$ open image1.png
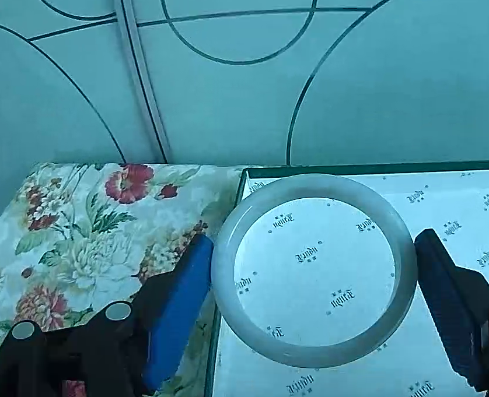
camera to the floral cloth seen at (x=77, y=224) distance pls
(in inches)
13.8 inches
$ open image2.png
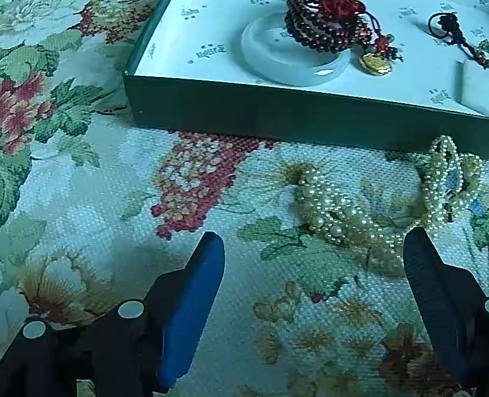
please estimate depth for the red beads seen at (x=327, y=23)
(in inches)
7.5 inches
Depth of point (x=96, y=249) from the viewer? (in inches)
5.7 inches
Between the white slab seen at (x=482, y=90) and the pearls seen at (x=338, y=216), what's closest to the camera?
the pearls
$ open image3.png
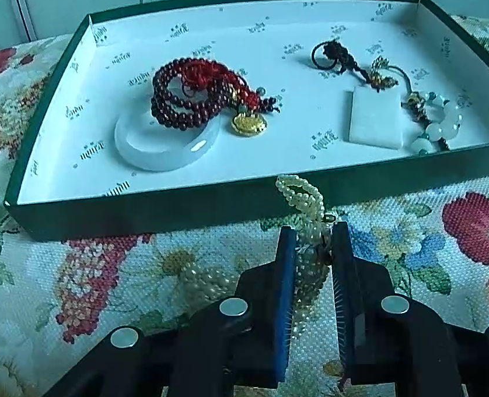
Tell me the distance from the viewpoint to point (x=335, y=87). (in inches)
9.7 inches
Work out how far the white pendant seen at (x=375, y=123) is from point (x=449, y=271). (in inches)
4.2 inches
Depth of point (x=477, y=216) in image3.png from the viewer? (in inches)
6.9 inches
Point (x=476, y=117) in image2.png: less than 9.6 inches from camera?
yes
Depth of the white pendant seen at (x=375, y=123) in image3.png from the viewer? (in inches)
8.5 inches
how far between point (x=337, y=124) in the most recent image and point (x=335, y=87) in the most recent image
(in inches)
1.6 inches
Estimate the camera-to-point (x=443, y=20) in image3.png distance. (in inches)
10.2 inches
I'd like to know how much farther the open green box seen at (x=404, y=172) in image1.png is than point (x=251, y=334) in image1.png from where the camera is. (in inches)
7.0 inches
